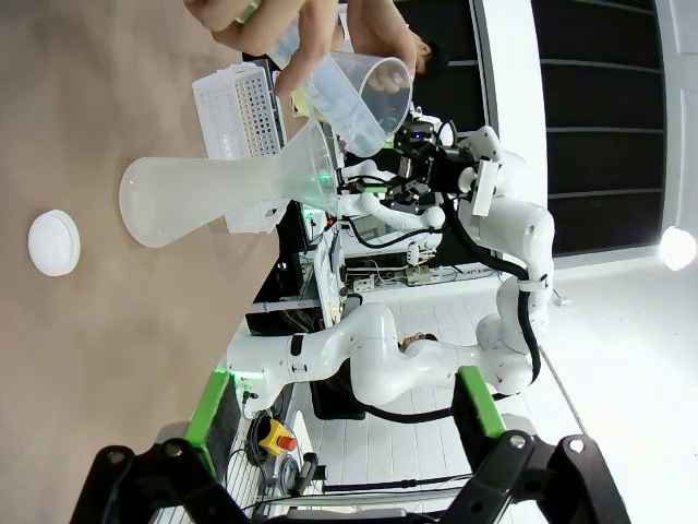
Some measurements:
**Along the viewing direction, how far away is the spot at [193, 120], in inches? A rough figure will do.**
22

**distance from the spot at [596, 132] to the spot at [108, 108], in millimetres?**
5026

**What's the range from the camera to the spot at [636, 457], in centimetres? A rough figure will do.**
214

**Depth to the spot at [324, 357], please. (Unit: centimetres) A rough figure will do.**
85

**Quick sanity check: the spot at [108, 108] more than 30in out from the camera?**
no

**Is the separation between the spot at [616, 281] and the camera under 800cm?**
yes

